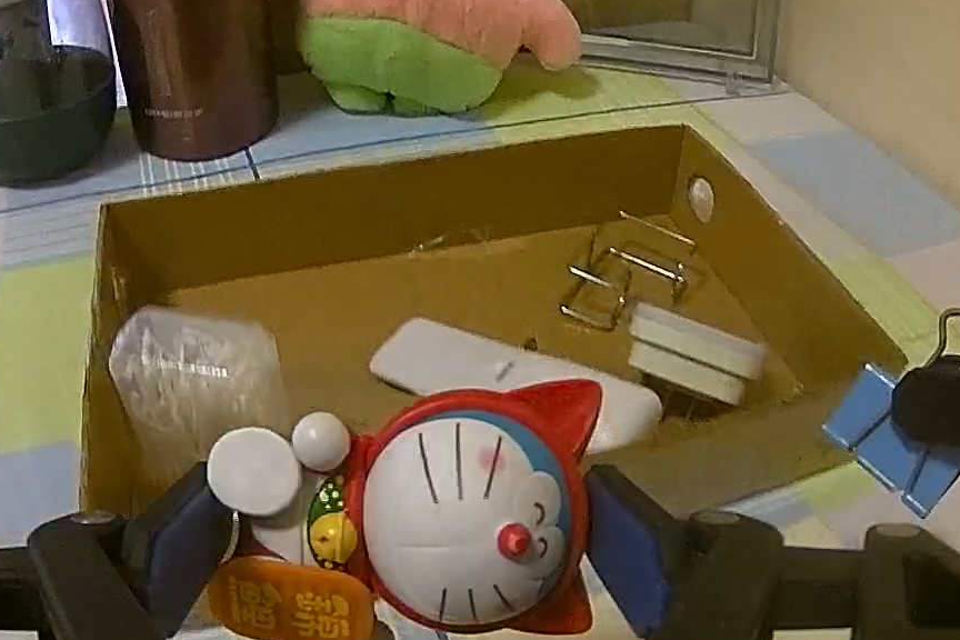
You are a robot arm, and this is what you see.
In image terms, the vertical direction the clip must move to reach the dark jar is up.
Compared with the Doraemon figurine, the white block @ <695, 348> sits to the right in the photo.
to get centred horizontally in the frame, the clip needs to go left.
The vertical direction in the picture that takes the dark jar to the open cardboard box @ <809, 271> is down.
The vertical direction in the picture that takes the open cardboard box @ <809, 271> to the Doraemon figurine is down.
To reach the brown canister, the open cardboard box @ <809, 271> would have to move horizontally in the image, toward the left.
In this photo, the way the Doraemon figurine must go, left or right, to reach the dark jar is left.
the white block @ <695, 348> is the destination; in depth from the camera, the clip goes farther
